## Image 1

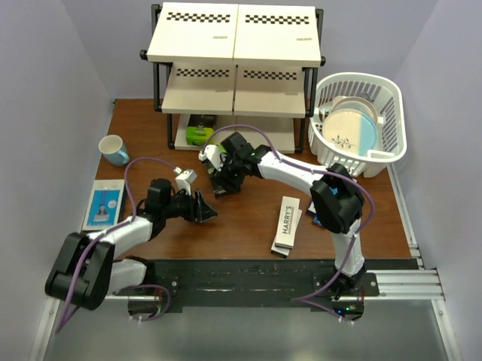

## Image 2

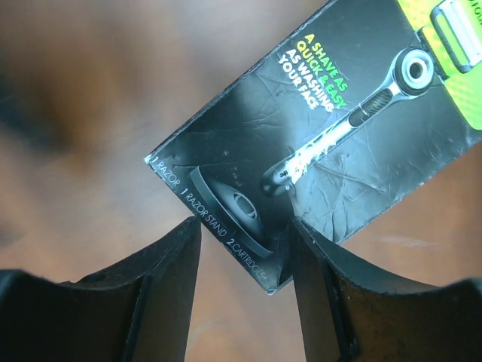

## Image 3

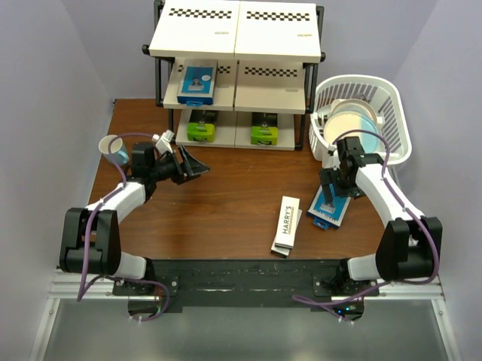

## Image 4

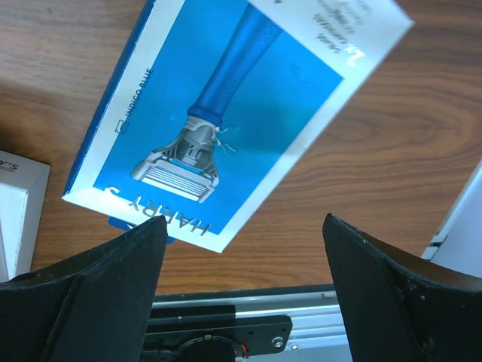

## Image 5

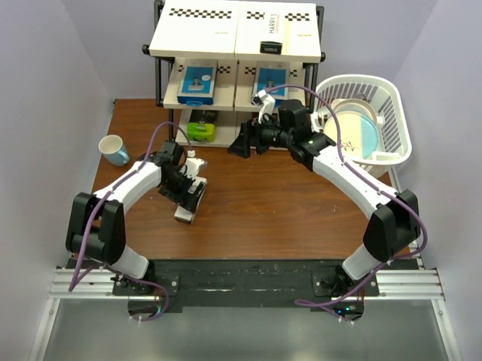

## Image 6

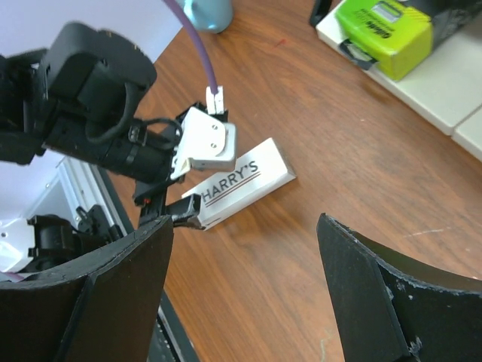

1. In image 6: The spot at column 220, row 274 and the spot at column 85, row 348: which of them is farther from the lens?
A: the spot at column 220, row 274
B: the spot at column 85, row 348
A: the spot at column 220, row 274
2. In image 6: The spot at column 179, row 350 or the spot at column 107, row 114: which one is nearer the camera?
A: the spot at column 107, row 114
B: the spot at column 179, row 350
A: the spot at column 107, row 114
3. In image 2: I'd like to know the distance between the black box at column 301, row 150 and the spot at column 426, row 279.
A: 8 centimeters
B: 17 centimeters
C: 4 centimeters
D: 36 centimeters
B: 17 centimeters
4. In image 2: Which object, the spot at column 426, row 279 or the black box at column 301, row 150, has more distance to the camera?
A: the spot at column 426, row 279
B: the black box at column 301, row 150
A: the spot at column 426, row 279
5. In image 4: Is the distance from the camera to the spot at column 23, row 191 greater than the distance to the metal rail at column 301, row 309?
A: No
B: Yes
A: No
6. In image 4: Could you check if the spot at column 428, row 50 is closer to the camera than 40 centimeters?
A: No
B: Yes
B: Yes
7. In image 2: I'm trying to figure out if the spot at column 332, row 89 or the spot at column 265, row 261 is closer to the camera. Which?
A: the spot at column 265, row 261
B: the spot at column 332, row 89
B: the spot at column 332, row 89
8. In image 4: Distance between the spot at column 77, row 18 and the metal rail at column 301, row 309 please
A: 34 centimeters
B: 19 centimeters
A: 34 centimeters
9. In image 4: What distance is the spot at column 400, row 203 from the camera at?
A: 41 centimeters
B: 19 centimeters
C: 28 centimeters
C: 28 centimeters
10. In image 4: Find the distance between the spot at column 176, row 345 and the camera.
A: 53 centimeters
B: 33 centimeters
B: 33 centimeters
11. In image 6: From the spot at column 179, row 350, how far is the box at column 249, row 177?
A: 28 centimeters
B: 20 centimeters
A: 28 centimeters
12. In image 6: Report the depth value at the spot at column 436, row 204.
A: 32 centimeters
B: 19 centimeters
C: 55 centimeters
A: 32 centimeters
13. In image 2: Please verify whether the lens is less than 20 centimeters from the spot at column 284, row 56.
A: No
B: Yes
B: Yes
